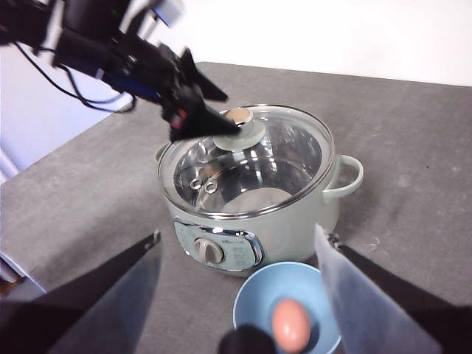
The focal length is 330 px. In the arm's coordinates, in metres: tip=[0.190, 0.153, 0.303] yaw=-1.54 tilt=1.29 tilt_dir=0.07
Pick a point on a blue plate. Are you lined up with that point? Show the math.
Blue plate: at (251, 293)
Going straight down, the gripper lands: below the image
Offset right in the image ~ -0.024 m
Offset up in the image ~ 0.138 m
Image right, in the arm's axes = (cos(yaw), sin(yaw)) = (cos(-1.54), sin(-1.54)) = (0.031, -1.000)
Image up, in the arm's axes = (-sin(yaw), cos(yaw)) = (1.000, 0.031)
Move = offset right * image right + offset up * image up = -0.024 * (0.031, -1.000) + 0.138 * (1.000, 0.031) = (0.137, 0.028) m
Goal = tip + move = (0.190, 0.153) + (0.137, 0.028) = (0.327, 0.181) m
Length of the move = sqrt(0.137**2 + 0.028**2) = 0.140 m
Lined up (within 0.02 m)? 0.140 >= 0.02, so no
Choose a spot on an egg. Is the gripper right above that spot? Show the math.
Egg: at (292, 327)
Going straight down, the gripper lands: below the image
Offset right in the image ~ 0.019 m
Offset up in the image ~ 0.096 m
Image right, in the arm's axes = (cos(yaw), sin(yaw)) = (cos(-1.54), sin(-1.54)) = (0.031, -1.000)
Image up, in the arm's axes = (-sin(yaw), cos(yaw)) = (1.000, 0.031)
Move = offset right * image right + offset up * image up = 0.019 * (0.031, -1.000) + 0.096 * (1.000, 0.031) = (0.097, -0.016) m
Goal = tip + move = (0.190, 0.153) + (0.097, -0.016) = (0.287, 0.137) m
Length of the move = sqrt(0.097**2 + (-0.016)**2) = 0.098 m
Lined up (within 0.02 m)? 0.098 >= 0.02, so no
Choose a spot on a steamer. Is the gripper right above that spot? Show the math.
Steamer: at (295, 221)
Going straight down, the gripper lands: below the image
Offset right in the image ~ 0.037 m
Offset up in the image ~ 0.183 m
Image right, in the arm's axes = (cos(yaw), sin(yaw)) = (cos(-1.54), sin(-1.54)) = (0.031, -1.000)
Image up, in the arm's axes = (-sin(yaw), cos(yaw)) = (1.000, 0.031)
Move = offset right * image right + offset up * image up = 0.037 * (0.031, -1.000) + 0.183 * (1.000, 0.031) = (0.184, -0.031) m
Goal = tip + move = (0.190, 0.153) + (0.184, -0.031) = (0.374, 0.122) m
Length of the move = sqrt(0.184**2 + (-0.031)**2) = 0.187 m
Lined up (within 0.02 m)? 0.187 >= 0.02, so no
